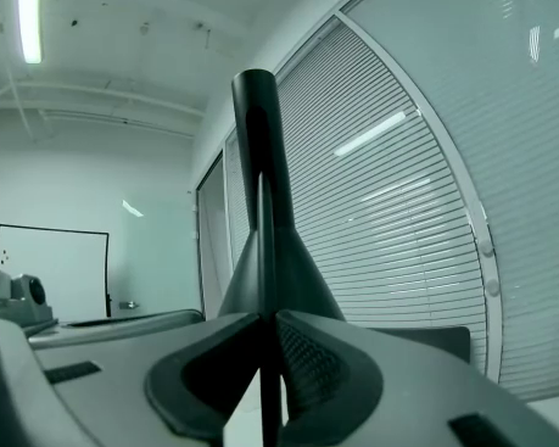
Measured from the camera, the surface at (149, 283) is 163.1cm away.
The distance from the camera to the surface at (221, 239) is 191.0cm.
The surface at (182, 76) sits 173.0cm from the camera.
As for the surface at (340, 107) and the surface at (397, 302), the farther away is the surface at (340, 107).
